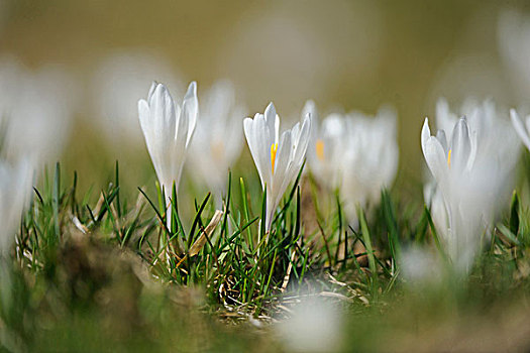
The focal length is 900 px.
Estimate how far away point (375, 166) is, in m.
0.541
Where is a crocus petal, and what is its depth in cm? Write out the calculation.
Location: (191, 109)
Edges: (187, 145), (193, 81)
Apparent size = √((193 - 187)² + (145 - 81)²) = 64 px
Real size ≈ 3.3 cm
Distance = focal length · real size / apparent size = 900 · 3.3 / 64 = 46.4 cm
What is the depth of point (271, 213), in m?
0.453
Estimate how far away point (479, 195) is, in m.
0.431
